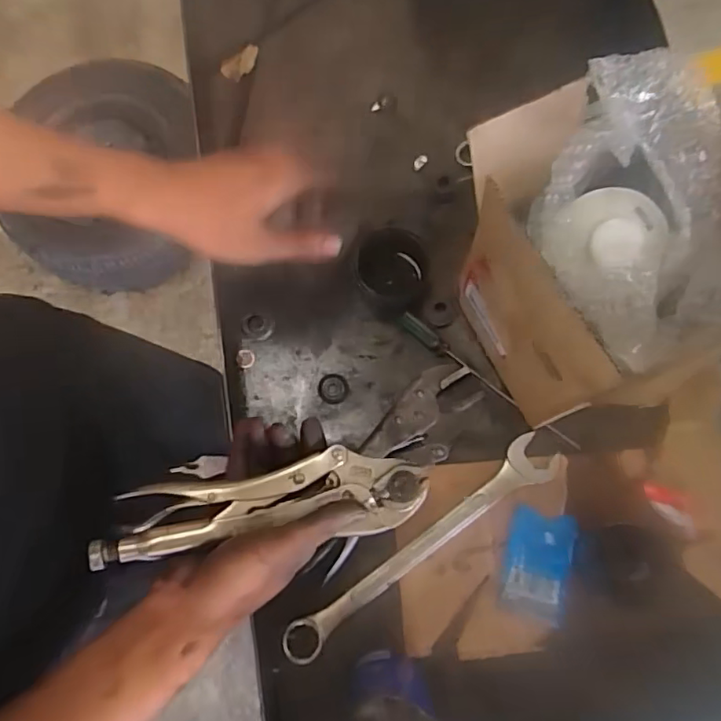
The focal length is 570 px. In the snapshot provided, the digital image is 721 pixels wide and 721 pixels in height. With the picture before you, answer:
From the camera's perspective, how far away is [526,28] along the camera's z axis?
1.922ft

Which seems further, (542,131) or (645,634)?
(645,634)

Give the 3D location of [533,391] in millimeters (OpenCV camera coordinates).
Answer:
(135, 24, 444)

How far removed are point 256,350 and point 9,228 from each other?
43.12 inches

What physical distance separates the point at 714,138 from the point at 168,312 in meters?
1.305

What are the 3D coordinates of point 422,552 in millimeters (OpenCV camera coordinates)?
(52, 159, 473)

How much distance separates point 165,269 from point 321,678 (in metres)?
1.199

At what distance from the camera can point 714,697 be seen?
421 millimetres

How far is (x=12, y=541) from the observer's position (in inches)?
12.94

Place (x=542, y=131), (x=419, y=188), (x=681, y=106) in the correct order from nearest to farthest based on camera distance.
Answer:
(x=681, y=106), (x=542, y=131), (x=419, y=188)

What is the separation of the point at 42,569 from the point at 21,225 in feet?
3.945

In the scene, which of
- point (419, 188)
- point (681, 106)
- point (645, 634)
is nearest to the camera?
point (681, 106)

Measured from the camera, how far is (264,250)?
0.393 metres

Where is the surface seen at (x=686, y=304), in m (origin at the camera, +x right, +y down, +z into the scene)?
(0.186, -0.032, 0.327)

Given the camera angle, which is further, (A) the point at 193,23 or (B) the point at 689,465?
(A) the point at 193,23

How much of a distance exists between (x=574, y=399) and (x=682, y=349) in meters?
0.079

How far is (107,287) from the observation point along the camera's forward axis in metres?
1.434

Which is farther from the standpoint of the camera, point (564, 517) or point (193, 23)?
point (193, 23)

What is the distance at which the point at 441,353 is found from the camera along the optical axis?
0.513 meters

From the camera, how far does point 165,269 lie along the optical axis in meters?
1.445

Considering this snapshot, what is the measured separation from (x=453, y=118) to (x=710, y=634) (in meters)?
0.504

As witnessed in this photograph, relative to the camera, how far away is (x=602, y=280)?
1.091 ft

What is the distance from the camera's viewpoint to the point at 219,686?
4.067 feet
